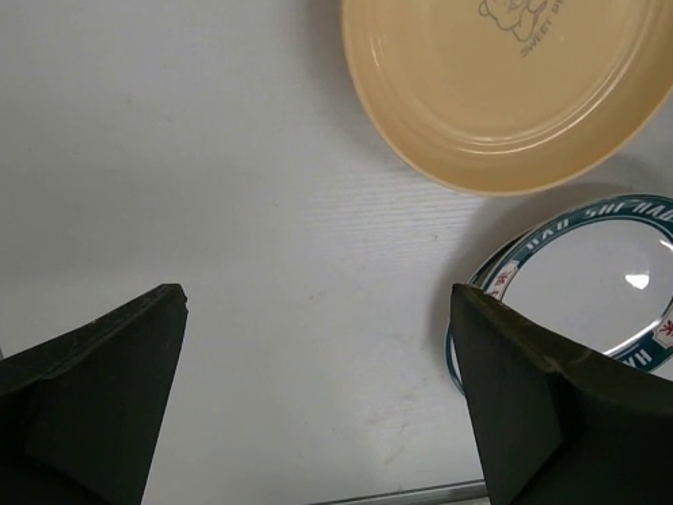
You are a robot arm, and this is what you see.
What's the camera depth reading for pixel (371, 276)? 35.1 centimeters
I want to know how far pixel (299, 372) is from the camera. 38.1 centimeters
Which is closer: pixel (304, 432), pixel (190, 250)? Pixel (190, 250)
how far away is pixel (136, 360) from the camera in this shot 11.4 centimeters
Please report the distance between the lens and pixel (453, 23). 27.6 centimeters
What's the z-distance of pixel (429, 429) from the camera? 43.4 centimeters
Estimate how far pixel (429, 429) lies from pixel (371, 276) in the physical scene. 16.1 centimeters
